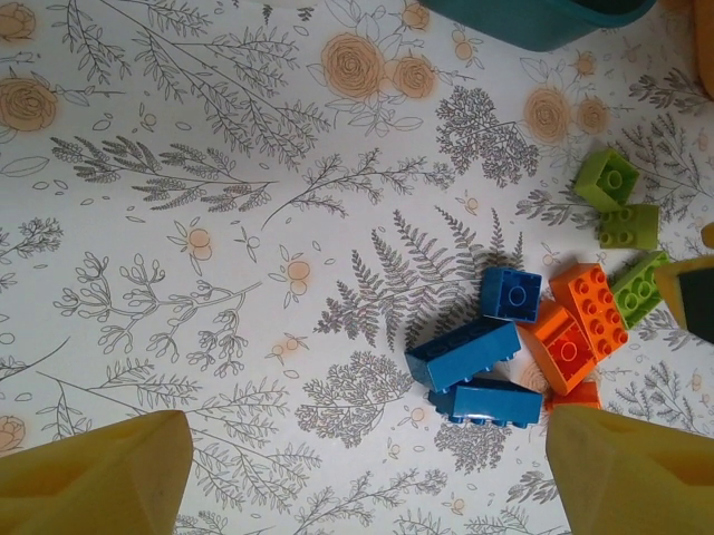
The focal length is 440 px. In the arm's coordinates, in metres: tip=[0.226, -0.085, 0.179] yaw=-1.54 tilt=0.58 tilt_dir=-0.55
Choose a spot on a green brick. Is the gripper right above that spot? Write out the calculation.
Green brick: pixel (630, 227)
Spot straight below the gripper: (270, 335)
Error right in the picture ≈ 0.247 m
Error up in the picture ≈ 0.064 m
Picture right, in the arm's axes = (cos(yaw), sin(yaw)) = (cos(-1.54), sin(-1.54)) = (0.031, -1.000)
Picture up, in the arm's axes = (-sin(yaw), cos(yaw)) = (1.000, 0.031)
Move = error right × picture right + error up × picture up = 0.247 × (0.031, -1.000) + 0.064 × (1.000, 0.031) = (0.072, -0.245) m
Target = tip + move = (0.226, -0.085) + (0.072, -0.245) = (0.298, -0.330) m
Length of the move = √(0.072² + (-0.245)²) = 0.255 m
Lined up (within 0.02 m)? 0.255 ≥ 0.02, so no
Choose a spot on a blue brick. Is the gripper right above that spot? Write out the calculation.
Blue brick: pixel (509, 292)
Spot straight below the gripper: (270, 335)
Error right in the picture ≈ 0.148 m
Error up in the picture ≈ 0.021 m
Picture right, in the arm's axes = (cos(yaw), sin(yaw)) = (cos(-1.54), sin(-1.54)) = (0.031, -1.000)
Picture up, in the arm's axes = (-sin(yaw), cos(yaw)) = (1.000, 0.031)
Move = error right × picture right + error up × picture up = 0.148 × (0.031, -1.000) + 0.021 × (1.000, 0.031) = (0.026, -0.147) m
Target = tip + move = (0.226, -0.085) + (0.026, -0.147) = (0.252, -0.232) m
Length of the move = √(0.026² + (-0.147)²) = 0.149 m
Lined up (within 0.02 m)? 0.149 ≥ 0.02, so no
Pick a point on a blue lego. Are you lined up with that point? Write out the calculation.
Blue lego: pixel (470, 350)
Spot straight below the gripper: (270, 335)
Error right in the picture ≈ 0.113 m
Error up in the picture ≈ -0.011 m
Picture right, in the arm's axes = (cos(yaw), sin(yaw)) = (cos(-1.54), sin(-1.54)) = (0.031, -1.000)
Picture up, in the arm's axes = (-sin(yaw), cos(yaw)) = (1.000, 0.031)
Move = error right × picture right + error up × picture up = 0.113 × (0.031, -1.000) + (-0.011) × (1.000, 0.031) = (-0.007, -0.113) m
Target = tip + move = (0.226, -0.085) + (-0.007, -0.113) = (0.219, -0.198) m
Length of the move = √((-0.007)² + (-0.113)²) = 0.113 m
Lined up (within 0.02 m)? 0.113 ≥ 0.02, so no
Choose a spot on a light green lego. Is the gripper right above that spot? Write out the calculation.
Light green lego: pixel (606, 178)
Spot straight below the gripper: (270, 335)
Error right in the picture ≈ 0.230 m
Error up in the picture ≈ 0.099 m
Picture right, in the arm's axes = (cos(yaw), sin(yaw)) = (cos(-1.54), sin(-1.54)) = (0.031, -1.000)
Picture up, in the arm's axes = (-sin(yaw), cos(yaw)) = (1.000, 0.031)
Move = error right × picture right + error up × picture up = 0.230 × (0.031, -1.000) + 0.099 × (1.000, 0.031) = (0.106, -0.227) m
Target = tip + move = (0.226, -0.085) + (0.106, -0.227) = (0.332, -0.312) m
Length of the move = √(0.106² + (-0.227)²) = 0.251 m
Lined up (within 0.02 m)? 0.251 ≥ 0.02, so no
